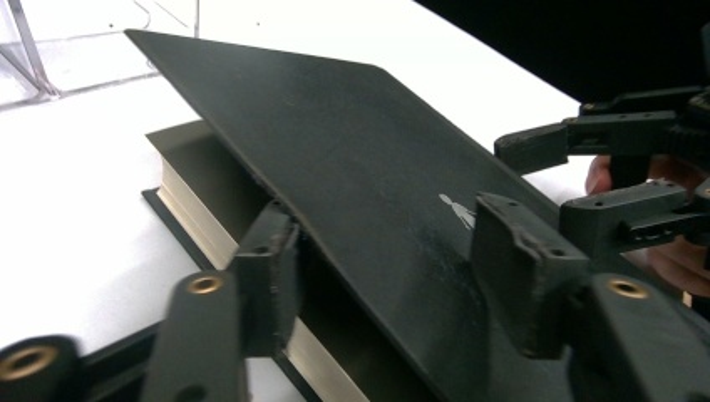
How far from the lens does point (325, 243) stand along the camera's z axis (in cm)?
8.0

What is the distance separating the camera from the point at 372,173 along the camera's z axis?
0.111 meters

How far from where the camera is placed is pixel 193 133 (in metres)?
0.142

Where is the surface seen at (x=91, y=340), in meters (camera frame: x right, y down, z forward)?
(-0.083, 0.043, 0.113)

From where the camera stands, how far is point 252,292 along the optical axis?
2.62 inches

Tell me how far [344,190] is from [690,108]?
185mm

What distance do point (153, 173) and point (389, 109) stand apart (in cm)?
11.2

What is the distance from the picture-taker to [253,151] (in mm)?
92

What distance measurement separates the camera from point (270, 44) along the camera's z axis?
0.271 meters

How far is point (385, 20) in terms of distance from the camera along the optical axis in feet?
1.253

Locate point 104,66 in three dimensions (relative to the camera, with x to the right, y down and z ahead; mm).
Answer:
(-136, -73, 195)

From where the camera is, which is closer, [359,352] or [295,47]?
[359,352]

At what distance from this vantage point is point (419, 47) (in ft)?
1.186

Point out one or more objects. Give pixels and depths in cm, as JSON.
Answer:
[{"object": "page block", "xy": [196, 218], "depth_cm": 12.8}]

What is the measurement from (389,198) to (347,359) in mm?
48

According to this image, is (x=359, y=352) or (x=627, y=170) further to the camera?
(x=627, y=170)

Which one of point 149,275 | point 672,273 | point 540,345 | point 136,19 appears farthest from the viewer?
point 136,19

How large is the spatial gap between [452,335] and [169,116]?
17.8 centimetres
